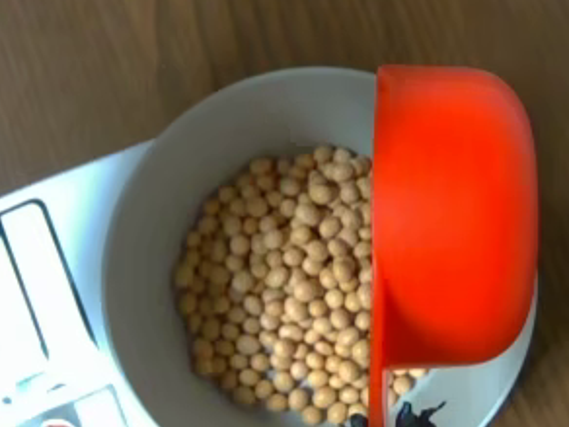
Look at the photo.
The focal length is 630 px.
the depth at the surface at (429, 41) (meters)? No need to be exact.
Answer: Roughly 0.27 m
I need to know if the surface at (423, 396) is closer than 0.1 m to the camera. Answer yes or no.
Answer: No
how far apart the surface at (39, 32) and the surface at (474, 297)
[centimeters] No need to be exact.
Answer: Roughly 24 cm
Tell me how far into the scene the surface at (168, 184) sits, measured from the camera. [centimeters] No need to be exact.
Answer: Roughly 19 cm
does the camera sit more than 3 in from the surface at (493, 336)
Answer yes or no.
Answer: Yes
